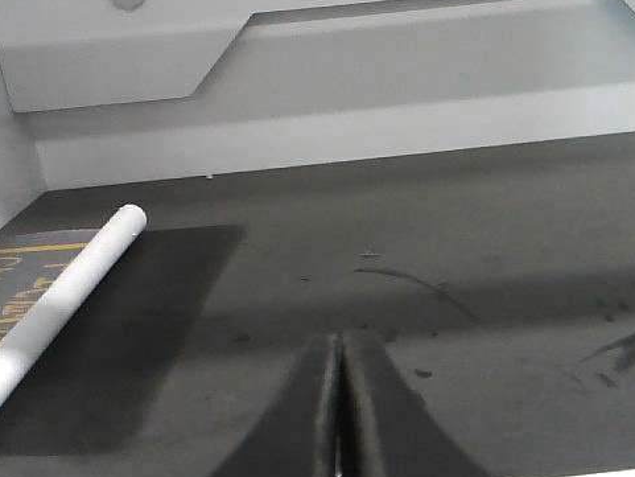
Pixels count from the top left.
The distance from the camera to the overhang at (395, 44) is 951 mm.
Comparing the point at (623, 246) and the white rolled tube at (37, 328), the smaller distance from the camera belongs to the white rolled tube at (37, 328).
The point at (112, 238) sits 711 mm from the camera.
